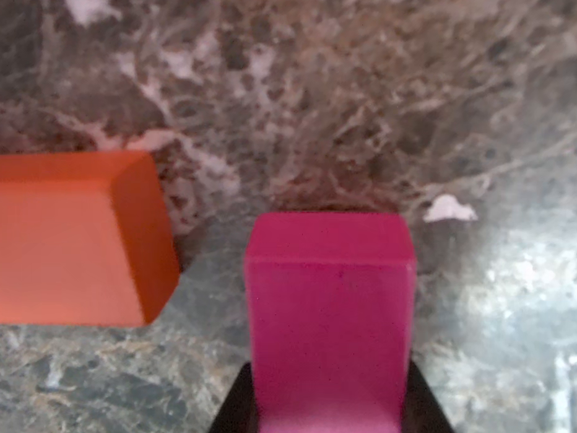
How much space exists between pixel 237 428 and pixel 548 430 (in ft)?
0.235

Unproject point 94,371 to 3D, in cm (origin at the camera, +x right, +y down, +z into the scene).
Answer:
(-4.9, 3.6, 12.0)

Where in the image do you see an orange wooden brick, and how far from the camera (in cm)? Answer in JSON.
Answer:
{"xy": [2, 238], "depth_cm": 8.3}

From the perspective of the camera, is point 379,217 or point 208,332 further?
point 208,332

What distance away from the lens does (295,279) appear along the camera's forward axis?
7.2 cm

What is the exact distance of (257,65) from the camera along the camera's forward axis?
73 millimetres

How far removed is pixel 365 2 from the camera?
0.064 metres

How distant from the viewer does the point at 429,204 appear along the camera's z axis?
7.8cm

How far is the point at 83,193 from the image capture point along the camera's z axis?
0.245 feet

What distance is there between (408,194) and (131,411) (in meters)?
0.094

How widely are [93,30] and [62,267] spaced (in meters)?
0.041

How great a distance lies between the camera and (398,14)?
63 mm

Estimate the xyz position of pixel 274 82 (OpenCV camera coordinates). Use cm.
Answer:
(-0.2, -2.3, 7.3)

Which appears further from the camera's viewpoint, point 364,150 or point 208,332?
point 208,332

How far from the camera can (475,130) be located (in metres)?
0.070

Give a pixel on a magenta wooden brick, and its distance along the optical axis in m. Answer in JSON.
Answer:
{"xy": [327, 334], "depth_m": 0.076}

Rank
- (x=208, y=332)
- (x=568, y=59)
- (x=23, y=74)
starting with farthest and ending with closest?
1. (x=208, y=332)
2. (x=23, y=74)
3. (x=568, y=59)

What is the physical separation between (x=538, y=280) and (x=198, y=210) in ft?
0.230

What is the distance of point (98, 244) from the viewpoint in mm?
80
